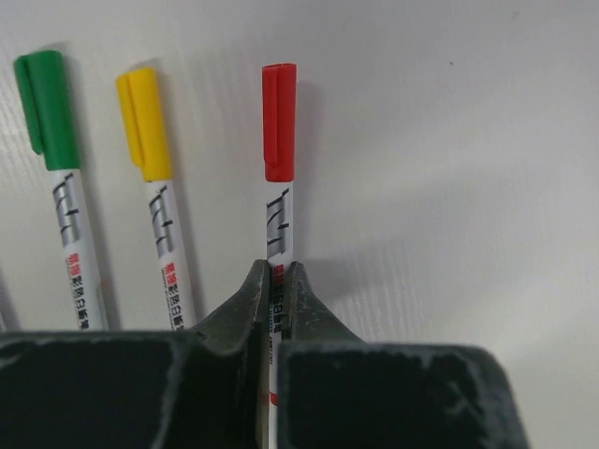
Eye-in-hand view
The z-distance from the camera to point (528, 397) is 19.4 centimeters.
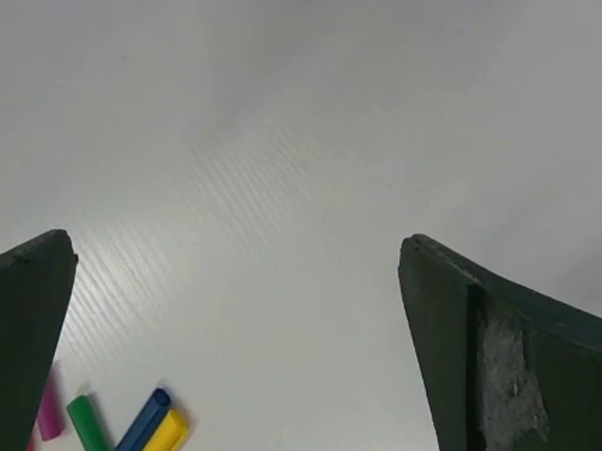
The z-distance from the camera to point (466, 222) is 28.3 centimeters.
